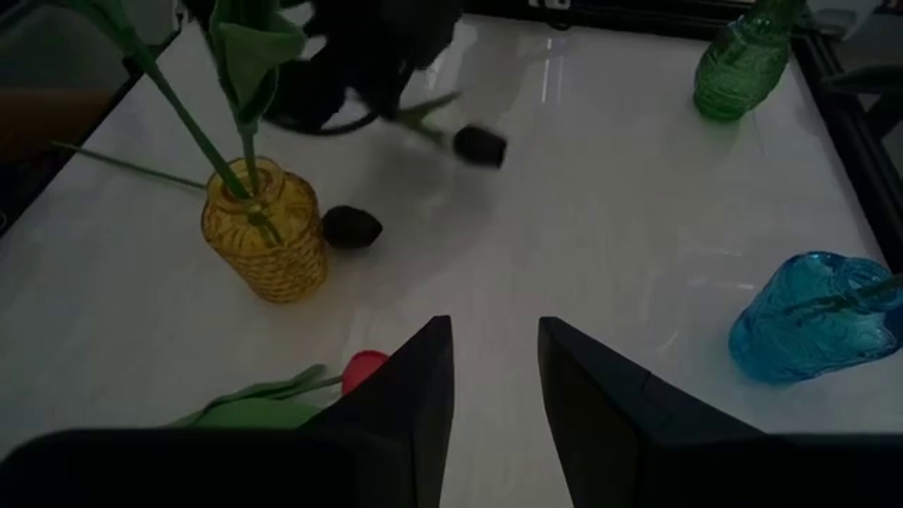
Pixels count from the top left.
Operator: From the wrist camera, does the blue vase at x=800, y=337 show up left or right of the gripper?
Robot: right
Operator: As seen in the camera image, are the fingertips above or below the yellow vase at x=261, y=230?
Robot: below
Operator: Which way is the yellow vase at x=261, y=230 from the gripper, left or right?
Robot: left
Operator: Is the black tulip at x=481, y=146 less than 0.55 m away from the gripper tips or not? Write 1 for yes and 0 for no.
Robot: 1
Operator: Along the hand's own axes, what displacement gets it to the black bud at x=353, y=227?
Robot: left: 8.6 cm; down: 4.4 cm; forward: 22.7 cm
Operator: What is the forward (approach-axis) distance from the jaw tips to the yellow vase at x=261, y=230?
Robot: about 16.4 cm
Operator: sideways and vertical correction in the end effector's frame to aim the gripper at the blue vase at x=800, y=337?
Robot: right: 19.5 cm; down: 8.6 cm
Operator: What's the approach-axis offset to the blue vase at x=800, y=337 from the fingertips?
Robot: about 14.2 cm
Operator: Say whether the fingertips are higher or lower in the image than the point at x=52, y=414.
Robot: higher
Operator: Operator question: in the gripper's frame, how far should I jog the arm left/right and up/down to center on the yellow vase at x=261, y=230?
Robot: left: 12.6 cm; down: 2.6 cm
